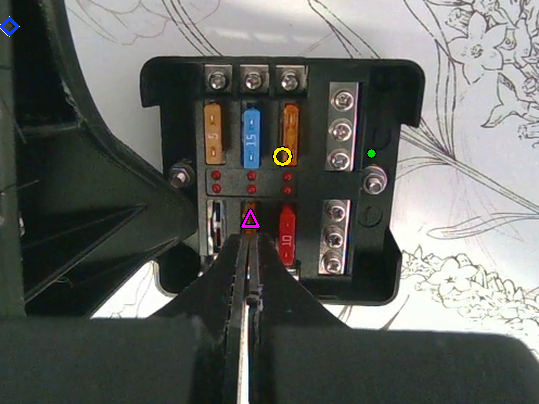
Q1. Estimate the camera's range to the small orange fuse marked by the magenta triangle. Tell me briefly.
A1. Close to 152 millimetres.

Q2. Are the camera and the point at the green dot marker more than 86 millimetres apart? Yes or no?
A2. Yes

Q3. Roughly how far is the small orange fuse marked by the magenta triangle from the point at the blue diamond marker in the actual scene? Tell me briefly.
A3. Close to 101 millimetres.

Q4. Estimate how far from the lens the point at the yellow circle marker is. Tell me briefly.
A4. Close to 143 millimetres.

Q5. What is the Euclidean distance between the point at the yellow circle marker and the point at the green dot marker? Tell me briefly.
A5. Estimated: 33 millimetres.

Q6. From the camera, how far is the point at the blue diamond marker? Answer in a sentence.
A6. Its depth is about 62 millimetres.

